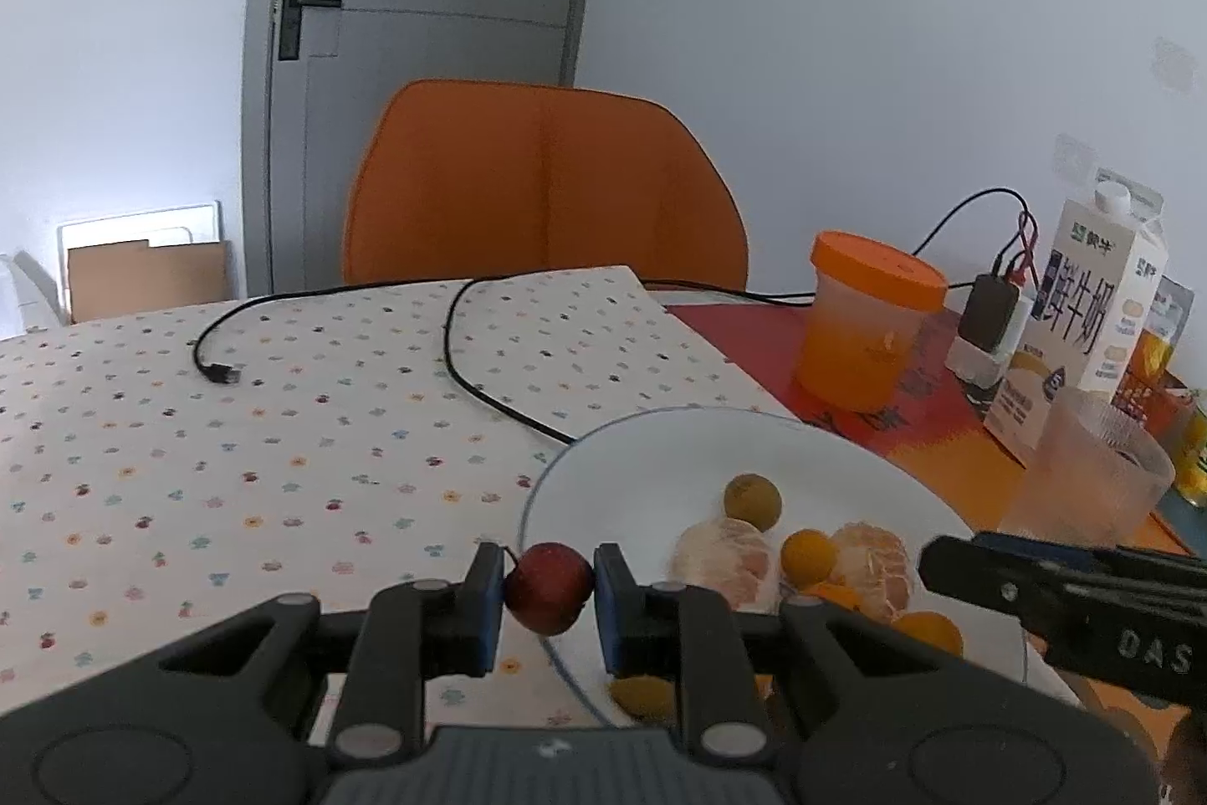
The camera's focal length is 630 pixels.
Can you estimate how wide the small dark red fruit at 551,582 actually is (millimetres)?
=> 17 mm
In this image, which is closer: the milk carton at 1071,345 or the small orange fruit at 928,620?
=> the small orange fruit
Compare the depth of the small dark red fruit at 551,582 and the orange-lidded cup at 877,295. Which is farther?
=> the orange-lidded cup
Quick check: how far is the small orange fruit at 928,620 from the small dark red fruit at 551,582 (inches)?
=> 6 in
